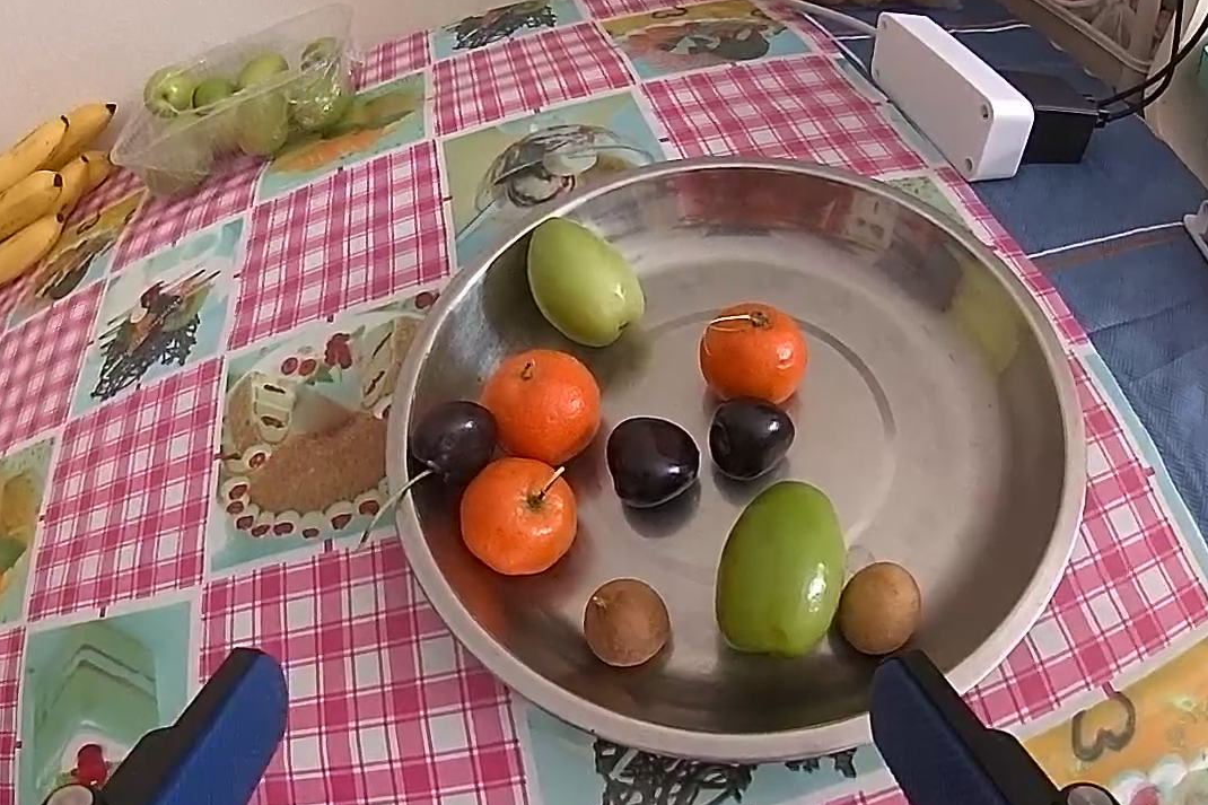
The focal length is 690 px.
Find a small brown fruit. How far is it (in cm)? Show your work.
Position in the image: (623, 617)
Opposite edges: (627, 578), (627, 666)
Size in the image = 666 - 578 = 88 px
Actual size ≈ 2.5 cm
Distance = focal length × actual size / size in the image = 690 × 2.5 / 88 = 19.6 cm
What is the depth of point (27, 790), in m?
0.21
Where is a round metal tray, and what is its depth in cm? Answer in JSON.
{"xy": [937, 402], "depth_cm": 22.5}
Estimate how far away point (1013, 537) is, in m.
0.18
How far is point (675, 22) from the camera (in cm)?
40.6
